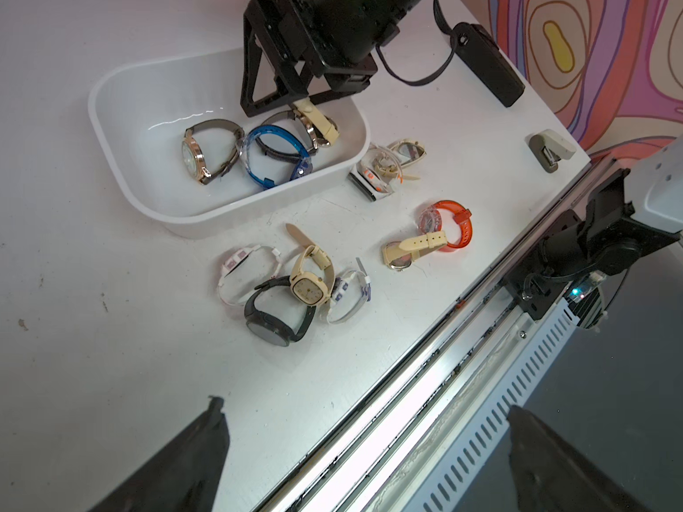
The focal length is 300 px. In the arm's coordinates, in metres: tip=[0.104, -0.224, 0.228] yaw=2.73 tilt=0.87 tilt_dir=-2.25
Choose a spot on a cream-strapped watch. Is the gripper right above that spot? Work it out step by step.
Cream-strapped watch: pixel (310, 289)
Where the gripper would land: (296, 396)
Gap right in the image ≈ 0.003 m
Gap up in the image ≈ 0.092 m
Image right, in the arm's axes = (cos(yaw), sin(yaw)) = (cos(2.73), sin(2.73)) = (-0.916, 0.400)
Image up, in the arm's axes = (-sin(yaw), cos(yaw)) = (-0.400, -0.916)
Move = gap right × image right + gap up × image up = 0.003 × (-0.916, 0.400) + 0.092 × (-0.400, -0.916) = (-0.040, -0.083) m
New position = tip + move = (0.104, -0.224) + (-0.040, -0.083) = (0.064, -0.307) m
Distance to move = √((-0.040)² + (-0.083)²) = 0.092 m
Lined up (within 0.02 m)? 0.092 ≥ 0.02, so no
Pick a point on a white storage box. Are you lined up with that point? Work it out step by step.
White storage box: pixel (151, 99)
Where the gripper would land: (296, 396)
Gap right in the image ≈ -0.170 m
Gap up in the image ≈ 0.269 m
Image right, in the arm's axes = (cos(yaw), sin(yaw)) = (cos(2.73), sin(2.73)) = (-0.916, 0.400)
Image up, in the arm's axes = (-sin(yaw), cos(yaw)) = (-0.400, -0.916)
Move = gap right × image right + gap up × image up = -0.170 × (-0.916, 0.400) + 0.269 × (-0.400, -0.916) = (0.048, -0.314) m
New position = tip + move = (0.104, -0.224) + (0.048, -0.314) = (0.152, -0.538) m
Distance to move = √(0.048² + (-0.314)²) = 0.318 m
Lined up (within 0.02 m)? 0.318 ≥ 0.02, so no
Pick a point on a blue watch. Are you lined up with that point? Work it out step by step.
Blue watch: pixel (263, 130)
Where the gripper would land: (296, 396)
Gap right in the image ≈ -0.059 m
Gap up in the image ≈ 0.262 m
Image right, in the arm's axes = (cos(yaw), sin(yaw)) = (cos(2.73), sin(2.73)) = (-0.916, 0.400)
Image up, in the arm's axes = (-sin(yaw), cos(yaw)) = (-0.400, -0.916)
Move = gap right × image right + gap up × image up = -0.059 × (-0.916, 0.400) + 0.262 × (-0.400, -0.916) = (-0.051, -0.264) m
New position = tip + move = (0.104, -0.224) + (-0.051, -0.264) = (0.053, -0.488) m
Distance to move = √((-0.051)² + (-0.264)²) = 0.269 m
Lined up (within 0.02 m)? 0.269 ≥ 0.02, so no
